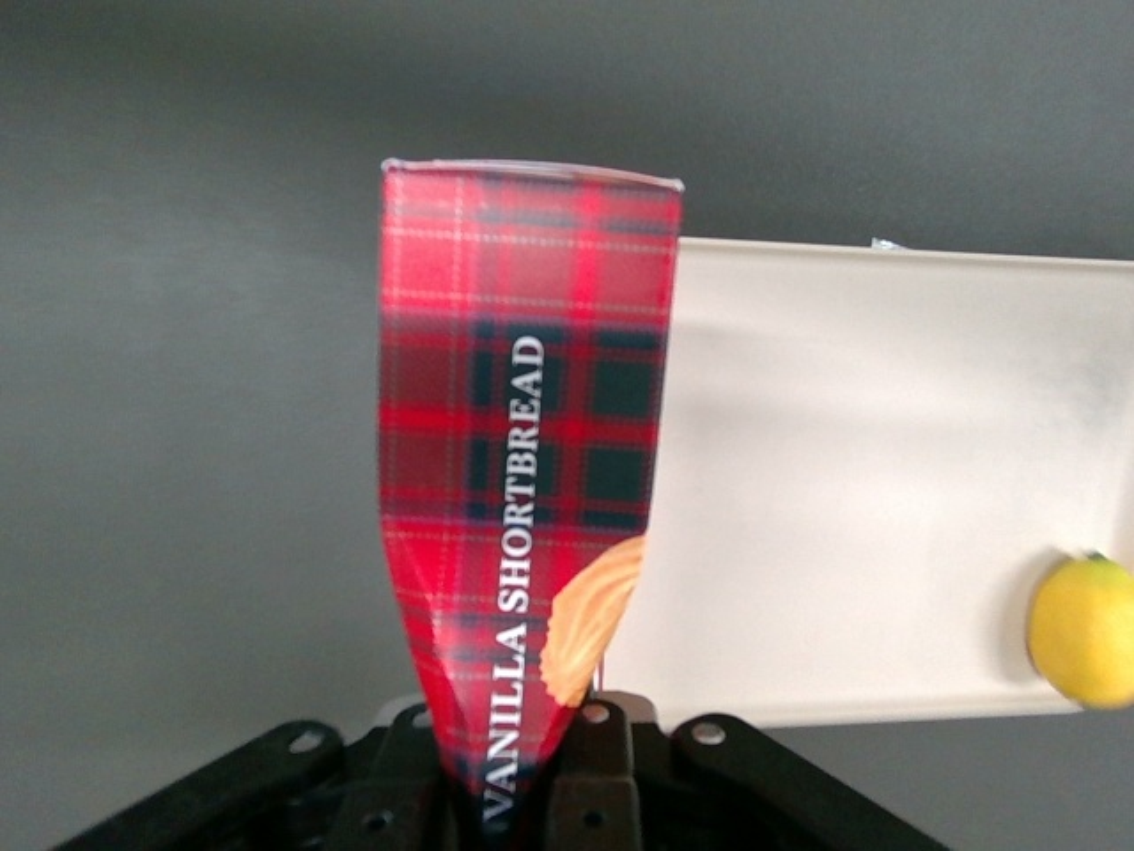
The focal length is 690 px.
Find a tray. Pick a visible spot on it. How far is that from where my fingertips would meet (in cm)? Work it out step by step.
Where the fingertips would meet: pixel (520, 655), depth ≈ 16.3 cm
Tray: pixel (851, 479), depth ≈ 37.7 cm
Ahead = object depth - fingertip depth = 37.7 - 16.3 = 21.4 cm
Right of the fingertips ≈ 16.6 cm
Down from the fingertips ≈ -2.8 cm
Distance = √(ahead² + right² + down²) = √(21.4² + 16.6² + (-2.8)²) = 27.2 cm
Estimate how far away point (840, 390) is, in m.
0.367
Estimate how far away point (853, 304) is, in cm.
35.9
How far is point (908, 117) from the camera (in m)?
0.345
